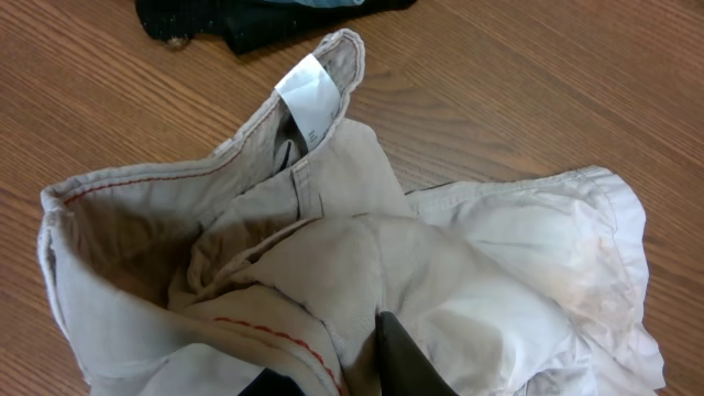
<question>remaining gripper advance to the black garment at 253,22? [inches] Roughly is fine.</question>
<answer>Around 11 in</answer>
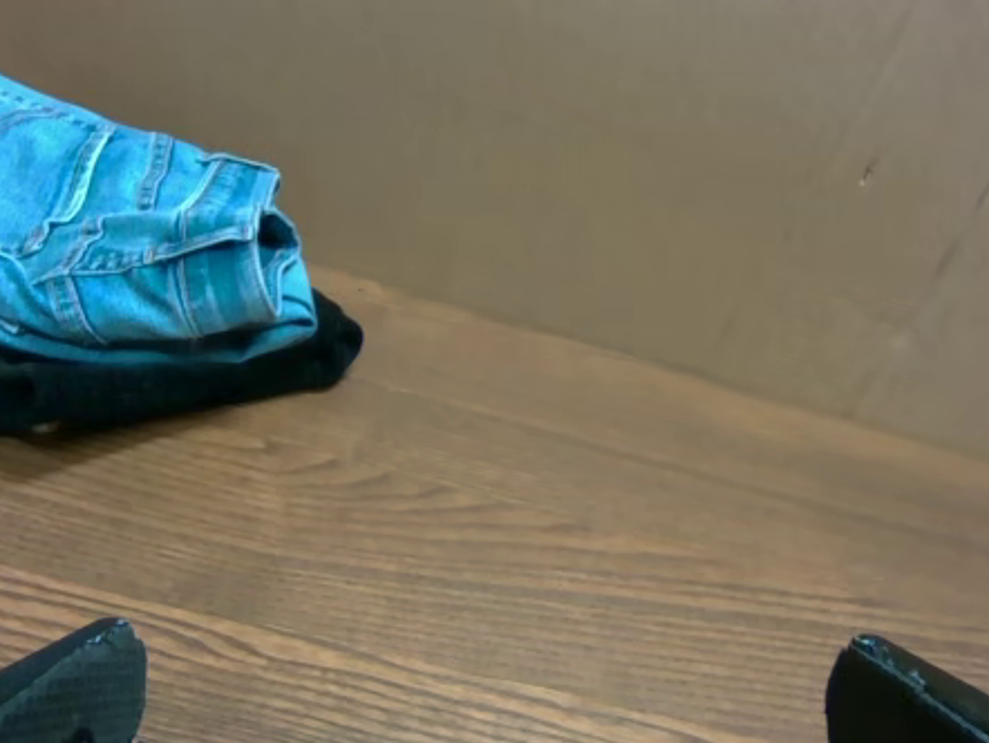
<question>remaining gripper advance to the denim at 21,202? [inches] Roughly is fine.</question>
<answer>Around 13 in</answer>
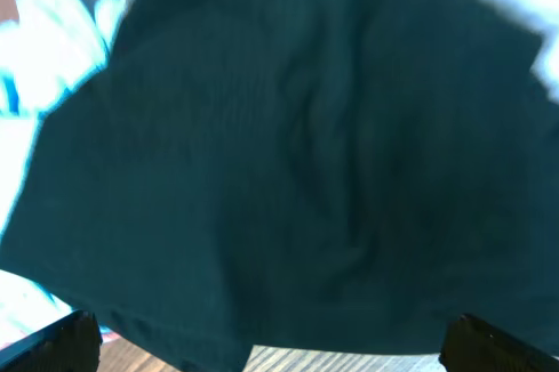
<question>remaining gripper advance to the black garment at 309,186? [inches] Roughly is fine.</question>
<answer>Around 3 in</answer>
